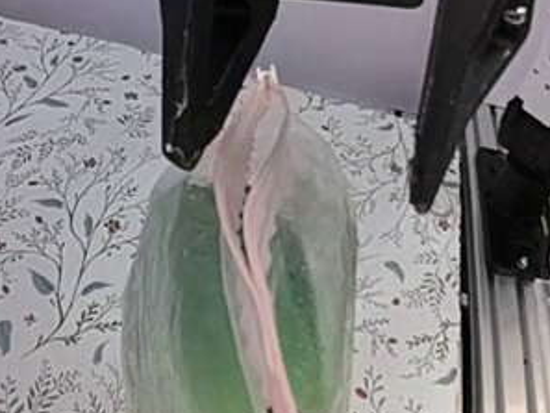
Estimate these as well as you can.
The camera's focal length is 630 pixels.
Depth of point (x=530, y=163) from the viewer (mm)?
=> 580
Can you measure point (x=115, y=187) to point (x=506, y=200) (mm)?
=> 394
Kindly provide the distance between point (x=119, y=0) and point (x=89, y=23). [mm]
=> 63
Which of point (x=115, y=187) or point (x=119, y=0) is the shorter distance from the camera?
=> point (x=115, y=187)
I'm trying to tell which is farther from the camera, point (x=289, y=36) or point (x=243, y=62).
=> point (x=289, y=36)
Tell me whether point (x=506, y=200) is closer to the camera than point (x=89, y=23).
=> Yes.
